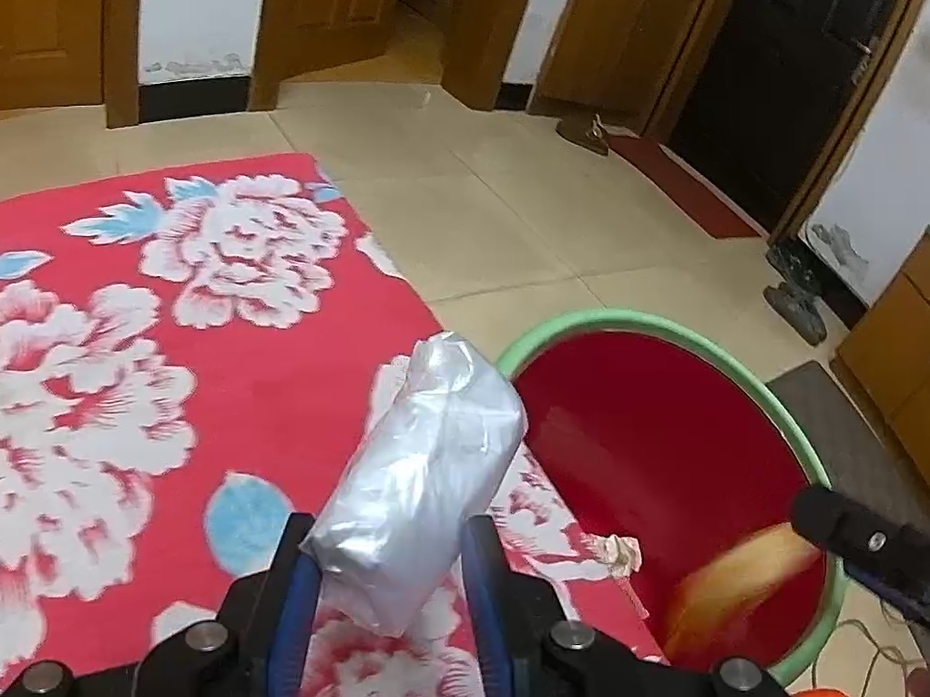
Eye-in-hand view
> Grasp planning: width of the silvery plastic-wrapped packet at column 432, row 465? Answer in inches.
Approximately 1.2in
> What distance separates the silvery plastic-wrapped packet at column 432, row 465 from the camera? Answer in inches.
Approximately 4.7in
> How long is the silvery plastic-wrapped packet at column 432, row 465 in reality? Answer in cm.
Approximately 6.8cm
